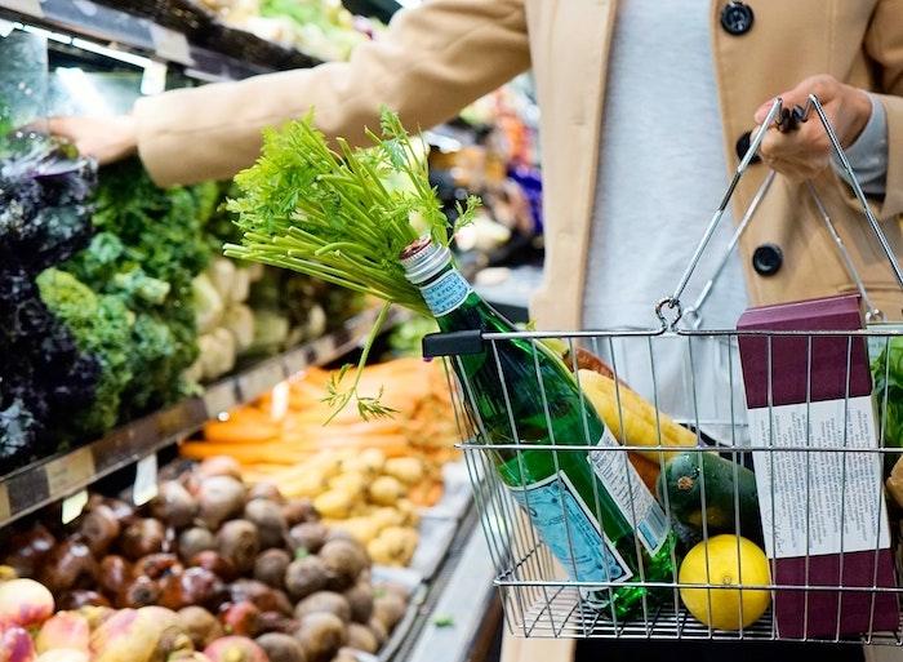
The overall length of the green glass bottle works out to 299 millimetres.
The distance of the green herb bunch near (x=341, y=216) from the green glass bottle near (x=546, y=475) is about 247 millimetres.
Width-wise, the yellow lemon comes in at 65 millimetres.
The green herb bunch near (x=341, y=216) measures 156 millimetres across.
